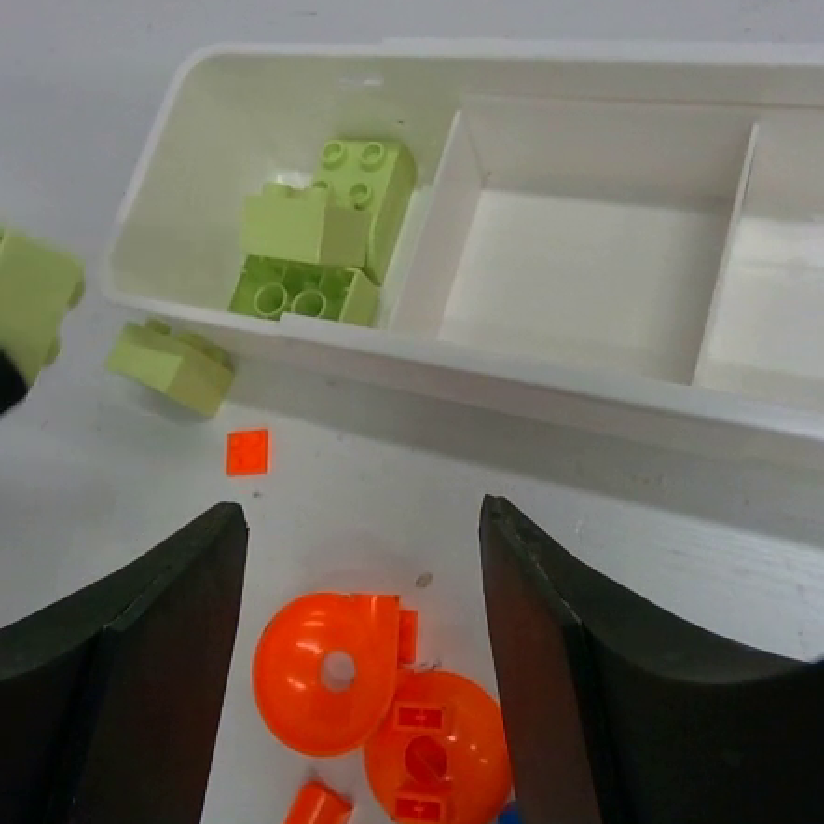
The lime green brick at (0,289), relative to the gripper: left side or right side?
Left
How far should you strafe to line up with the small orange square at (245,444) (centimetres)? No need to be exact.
5 centimeters to the left
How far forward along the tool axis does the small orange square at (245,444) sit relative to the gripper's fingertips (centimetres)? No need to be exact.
9 centimeters
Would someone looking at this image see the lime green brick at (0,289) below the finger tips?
No
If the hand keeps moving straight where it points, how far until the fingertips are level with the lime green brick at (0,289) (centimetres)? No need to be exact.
4 centimeters
